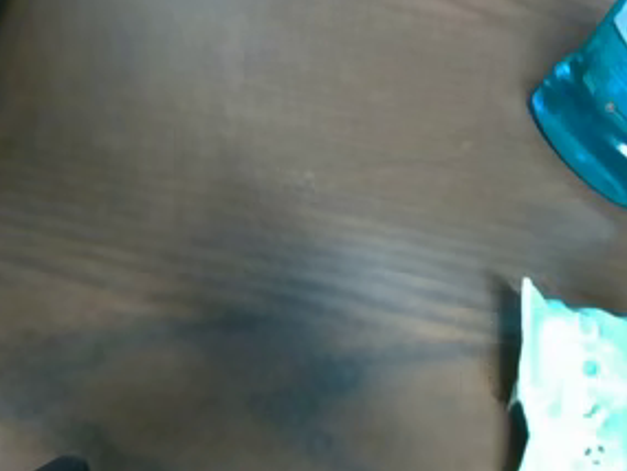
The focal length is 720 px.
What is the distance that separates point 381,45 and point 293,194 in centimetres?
9.9

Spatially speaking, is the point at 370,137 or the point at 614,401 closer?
the point at 614,401

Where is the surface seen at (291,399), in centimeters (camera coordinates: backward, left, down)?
(-26.0, 0.7, 5.9)

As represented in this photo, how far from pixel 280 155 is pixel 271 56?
54 millimetres

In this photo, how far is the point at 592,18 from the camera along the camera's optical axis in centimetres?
39.1

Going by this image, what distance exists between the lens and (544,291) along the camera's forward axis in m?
0.301

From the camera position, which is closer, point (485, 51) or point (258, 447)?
point (258, 447)

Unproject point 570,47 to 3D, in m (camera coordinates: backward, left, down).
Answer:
(-0.376, -0.140, -0.102)

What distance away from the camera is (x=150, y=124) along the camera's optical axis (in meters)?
0.304

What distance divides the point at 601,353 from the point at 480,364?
0.047 m

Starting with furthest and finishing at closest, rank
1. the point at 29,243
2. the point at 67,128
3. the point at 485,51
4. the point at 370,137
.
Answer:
the point at 485,51 → the point at 370,137 → the point at 67,128 → the point at 29,243

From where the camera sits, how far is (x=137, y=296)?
0.881ft

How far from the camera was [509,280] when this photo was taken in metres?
0.300

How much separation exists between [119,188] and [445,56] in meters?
0.172

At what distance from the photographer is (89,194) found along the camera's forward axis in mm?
284

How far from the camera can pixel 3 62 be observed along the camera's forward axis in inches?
11.99

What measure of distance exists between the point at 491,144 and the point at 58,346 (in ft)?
0.675

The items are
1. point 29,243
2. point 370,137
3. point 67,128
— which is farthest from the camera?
point 370,137

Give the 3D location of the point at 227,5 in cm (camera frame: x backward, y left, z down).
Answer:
(-34.2, 3.9, -10.8)

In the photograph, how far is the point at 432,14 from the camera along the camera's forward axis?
366 mm

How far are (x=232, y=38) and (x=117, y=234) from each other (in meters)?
0.111

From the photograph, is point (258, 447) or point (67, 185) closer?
point (258, 447)

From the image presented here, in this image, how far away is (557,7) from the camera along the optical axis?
38.9 centimetres
